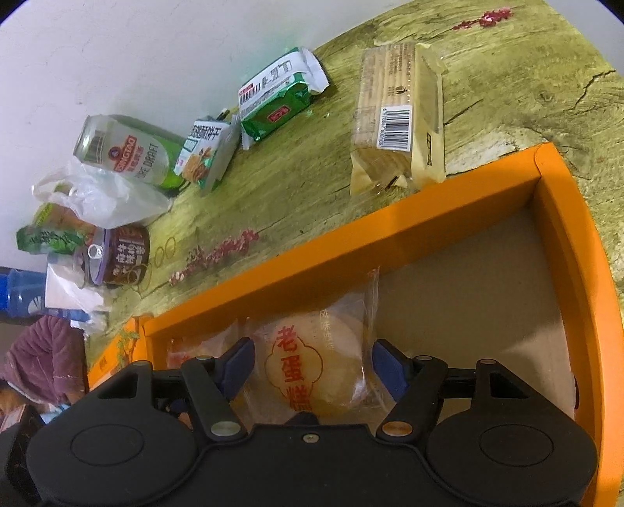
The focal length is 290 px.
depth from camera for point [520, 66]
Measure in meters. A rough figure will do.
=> Maybe 0.13 meters.
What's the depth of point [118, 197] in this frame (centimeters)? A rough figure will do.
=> About 30 centimeters.
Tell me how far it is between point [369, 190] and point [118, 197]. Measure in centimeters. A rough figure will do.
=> Estimated: 31 centimeters.
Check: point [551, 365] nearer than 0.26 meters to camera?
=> yes
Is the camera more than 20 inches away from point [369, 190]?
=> no
